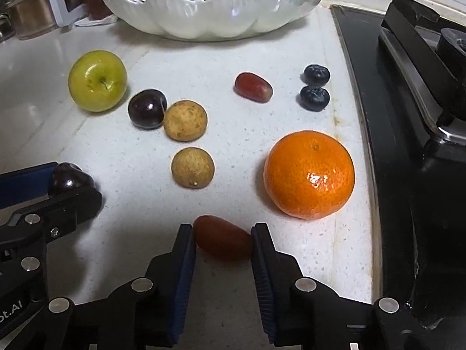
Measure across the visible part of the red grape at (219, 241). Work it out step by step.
Actual size ≈ 1.8 cm
Edge pixels: (212, 257), (230, 222)
Size in the image = √((230 - 212)² + (257 - 222)²) = 39 px
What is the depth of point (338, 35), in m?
0.292
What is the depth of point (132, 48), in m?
0.290
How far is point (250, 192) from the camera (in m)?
0.150
